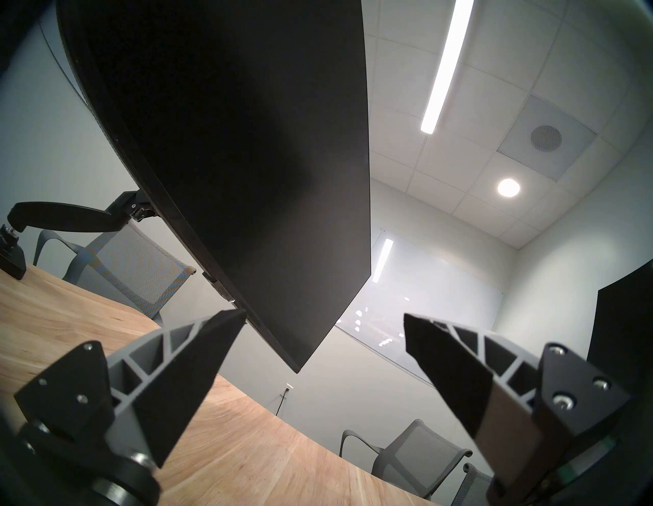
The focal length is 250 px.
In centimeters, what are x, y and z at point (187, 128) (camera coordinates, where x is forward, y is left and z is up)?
(19.2, 11.2, 9.8)

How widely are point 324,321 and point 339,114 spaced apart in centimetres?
43.0

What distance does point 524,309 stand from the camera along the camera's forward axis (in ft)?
6.290

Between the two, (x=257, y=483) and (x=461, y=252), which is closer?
(x=257, y=483)

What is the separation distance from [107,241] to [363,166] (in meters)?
1.234

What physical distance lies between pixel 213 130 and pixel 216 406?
517 mm

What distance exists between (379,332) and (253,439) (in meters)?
2.126

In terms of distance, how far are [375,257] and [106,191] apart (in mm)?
3147

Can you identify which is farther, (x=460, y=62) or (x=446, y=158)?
(x=446, y=158)

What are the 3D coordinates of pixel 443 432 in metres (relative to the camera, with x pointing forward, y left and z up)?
(1.970, -1.106, -1.697)

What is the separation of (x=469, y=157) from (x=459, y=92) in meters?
0.622

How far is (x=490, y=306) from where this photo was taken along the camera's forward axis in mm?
2395

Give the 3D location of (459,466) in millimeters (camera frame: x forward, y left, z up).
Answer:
(1620, -1111, -1785)

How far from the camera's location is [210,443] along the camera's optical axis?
1.088 ft

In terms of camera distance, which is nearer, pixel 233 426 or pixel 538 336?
pixel 233 426

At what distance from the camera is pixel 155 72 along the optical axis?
0.502 ft

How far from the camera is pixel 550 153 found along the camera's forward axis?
1.626 meters

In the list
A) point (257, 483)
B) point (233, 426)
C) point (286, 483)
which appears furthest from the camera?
point (233, 426)

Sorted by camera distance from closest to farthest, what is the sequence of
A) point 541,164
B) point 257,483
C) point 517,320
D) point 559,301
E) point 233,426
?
point 257,483 → point 233,426 → point 559,301 → point 541,164 → point 517,320

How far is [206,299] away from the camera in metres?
2.638

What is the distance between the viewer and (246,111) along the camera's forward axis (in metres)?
0.230

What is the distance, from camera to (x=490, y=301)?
7.928 feet

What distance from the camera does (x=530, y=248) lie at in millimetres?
2330
